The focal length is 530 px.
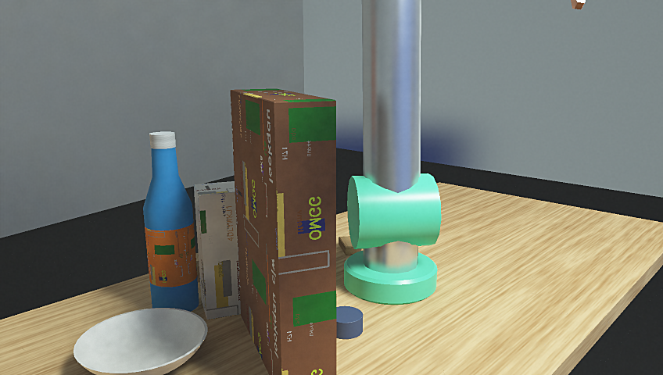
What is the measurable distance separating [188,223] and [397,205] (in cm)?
26.8

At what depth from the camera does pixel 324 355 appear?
509 mm

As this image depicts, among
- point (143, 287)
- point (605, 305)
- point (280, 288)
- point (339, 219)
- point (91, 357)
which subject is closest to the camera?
point (280, 288)

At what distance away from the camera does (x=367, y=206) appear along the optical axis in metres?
0.68

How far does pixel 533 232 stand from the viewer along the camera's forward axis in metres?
0.99

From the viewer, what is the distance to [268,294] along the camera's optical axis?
1.697 ft

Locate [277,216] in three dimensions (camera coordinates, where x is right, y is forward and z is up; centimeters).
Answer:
(-4.7, 45.9, -2.5)

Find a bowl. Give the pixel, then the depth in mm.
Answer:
(141,342), 605 mm

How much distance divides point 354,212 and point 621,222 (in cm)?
64.3

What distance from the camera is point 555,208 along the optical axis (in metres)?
1.15

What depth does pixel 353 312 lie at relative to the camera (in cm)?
63.8

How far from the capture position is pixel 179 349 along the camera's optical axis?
1.936 feet

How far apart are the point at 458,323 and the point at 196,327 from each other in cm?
31.6

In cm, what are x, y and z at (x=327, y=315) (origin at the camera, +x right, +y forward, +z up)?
(-0.4, 50.0, -12.1)

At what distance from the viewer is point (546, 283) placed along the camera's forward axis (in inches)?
30.34

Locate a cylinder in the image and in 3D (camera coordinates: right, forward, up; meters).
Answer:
(349,323), at (0.020, 0.613, -0.158)

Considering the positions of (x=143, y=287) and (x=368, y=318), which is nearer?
(x=368, y=318)

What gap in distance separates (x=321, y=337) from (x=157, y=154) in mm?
306

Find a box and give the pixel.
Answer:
(287, 226)

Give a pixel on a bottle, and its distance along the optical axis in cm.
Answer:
(170, 230), 65.0 cm

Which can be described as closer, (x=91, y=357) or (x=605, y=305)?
(x=91, y=357)
